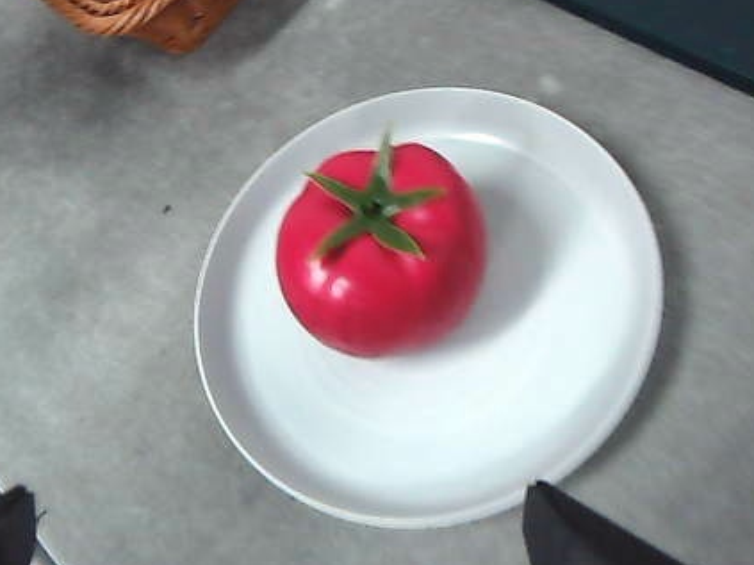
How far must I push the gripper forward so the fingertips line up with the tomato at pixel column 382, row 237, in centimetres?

About 16.4 centimetres along the axis.

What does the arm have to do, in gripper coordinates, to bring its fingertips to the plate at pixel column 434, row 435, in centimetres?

In the gripper frame, the offset from the fingertips to the plate at pixel column 434, row 435 is 5.9 centimetres to the right, 8.3 centimetres down and 16.9 centimetres forward.

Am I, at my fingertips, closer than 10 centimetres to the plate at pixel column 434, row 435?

No.

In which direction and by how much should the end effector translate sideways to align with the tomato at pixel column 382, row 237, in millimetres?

For the tomato at pixel column 382, row 237: 35 millimetres to the right.

